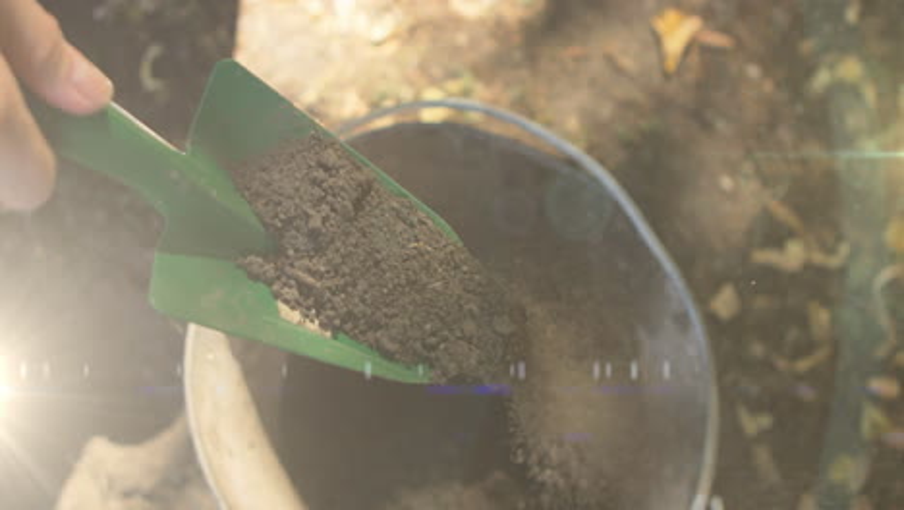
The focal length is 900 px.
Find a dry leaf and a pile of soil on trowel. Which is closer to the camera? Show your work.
Dry leaf: pixel (675, 35), depth ≈ 56.9 cm
Pile of soil on trowel: pixel (373, 265), depth ≈ 36.5 cm
Depths: 36.5 < 56.9
Answer: pile of soil on trowel
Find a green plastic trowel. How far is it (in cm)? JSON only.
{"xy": [215, 211], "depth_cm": 36.4}
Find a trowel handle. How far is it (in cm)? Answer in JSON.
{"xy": [114, 149], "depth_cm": 33.3}
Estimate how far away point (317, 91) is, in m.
0.564
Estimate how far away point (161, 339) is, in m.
0.538
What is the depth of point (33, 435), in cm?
52.7
